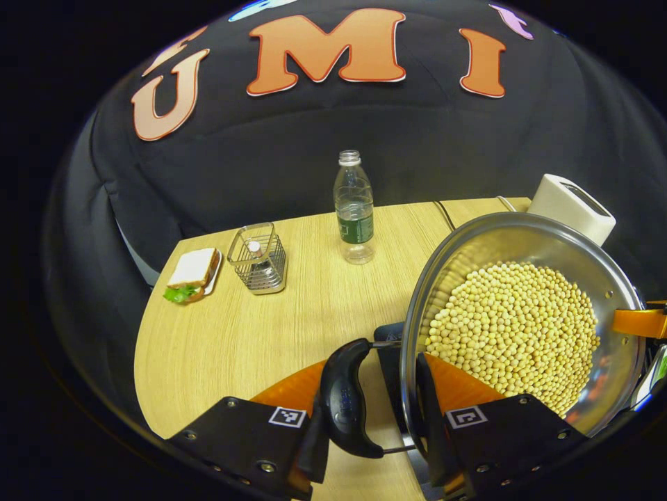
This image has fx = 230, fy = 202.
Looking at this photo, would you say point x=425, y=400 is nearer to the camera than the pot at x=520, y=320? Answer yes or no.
Yes.

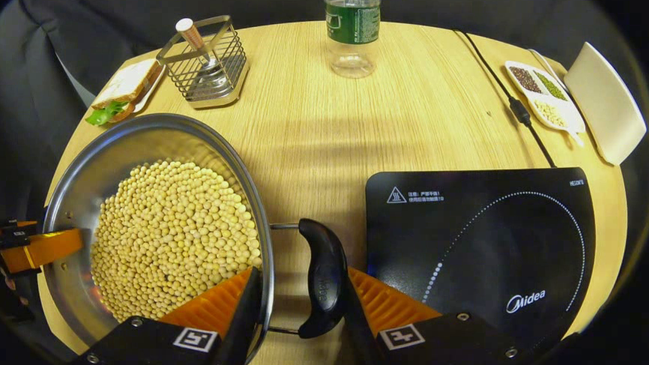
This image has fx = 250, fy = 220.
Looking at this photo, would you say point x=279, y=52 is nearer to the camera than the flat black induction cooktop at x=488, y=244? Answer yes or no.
No.

